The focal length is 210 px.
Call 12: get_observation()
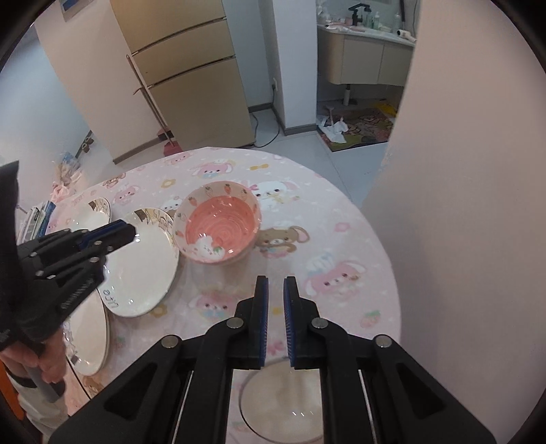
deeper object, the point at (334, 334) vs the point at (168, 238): The point at (168, 238).
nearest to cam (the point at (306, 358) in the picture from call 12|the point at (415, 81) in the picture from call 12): The point at (306, 358) in the picture from call 12.
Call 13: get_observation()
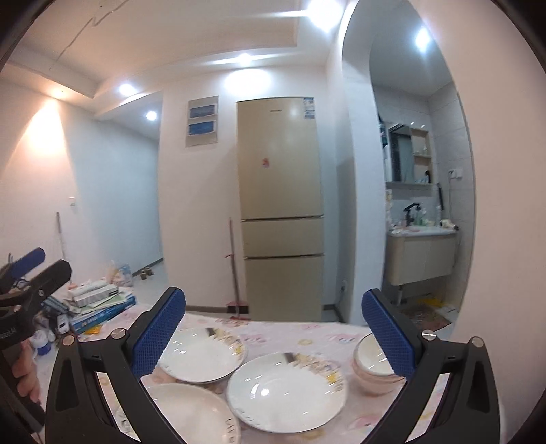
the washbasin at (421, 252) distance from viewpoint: 54 inches.
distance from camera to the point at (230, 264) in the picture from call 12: 12 inches.
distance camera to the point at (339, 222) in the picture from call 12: 13 inches.
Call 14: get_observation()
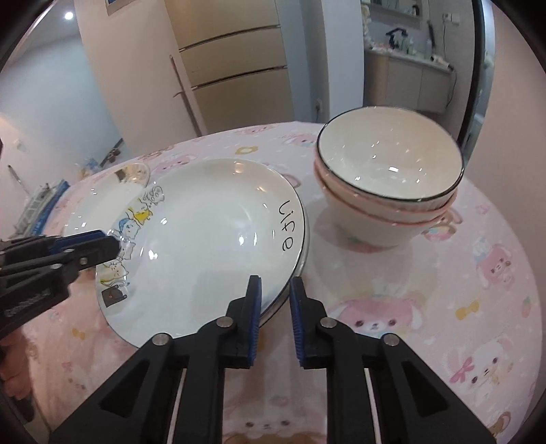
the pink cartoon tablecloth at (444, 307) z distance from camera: 5 inches.
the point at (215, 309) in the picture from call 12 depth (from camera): 11 inches.
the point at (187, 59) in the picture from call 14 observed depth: 29 inches.
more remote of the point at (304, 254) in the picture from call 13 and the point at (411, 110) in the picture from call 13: The point at (411, 110) in the picture from call 13.
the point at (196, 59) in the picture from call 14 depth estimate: 30 inches.
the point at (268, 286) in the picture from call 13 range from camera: 54 inches.
